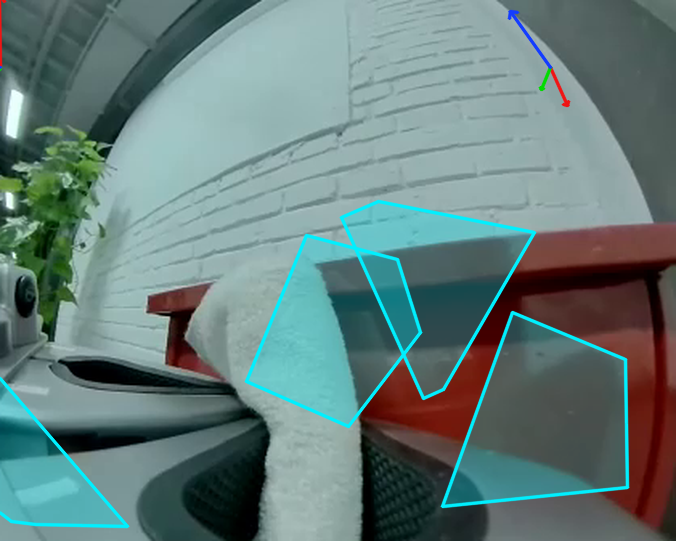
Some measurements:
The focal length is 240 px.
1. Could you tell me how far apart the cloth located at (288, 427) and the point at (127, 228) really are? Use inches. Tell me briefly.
That's roughly 48.4 inches.
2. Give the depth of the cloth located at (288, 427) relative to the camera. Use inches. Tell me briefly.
It's about 2.9 inches away.
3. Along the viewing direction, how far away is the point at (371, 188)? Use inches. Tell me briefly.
It's about 16.3 inches away.
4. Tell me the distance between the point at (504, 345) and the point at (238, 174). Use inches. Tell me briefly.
About 26.2 inches apart.
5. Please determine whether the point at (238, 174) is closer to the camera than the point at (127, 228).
Yes.
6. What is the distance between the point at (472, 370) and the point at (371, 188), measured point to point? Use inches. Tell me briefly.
About 14.7 inches apart.
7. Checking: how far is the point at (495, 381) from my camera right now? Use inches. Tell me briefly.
Depth: 3.3 inches.
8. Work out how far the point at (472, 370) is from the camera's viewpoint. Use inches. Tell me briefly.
About 3.5 inches from the camera.
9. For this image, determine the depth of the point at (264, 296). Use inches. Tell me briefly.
That's 3.6 inches.
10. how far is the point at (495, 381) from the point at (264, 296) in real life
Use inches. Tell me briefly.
approx 3.9 inches
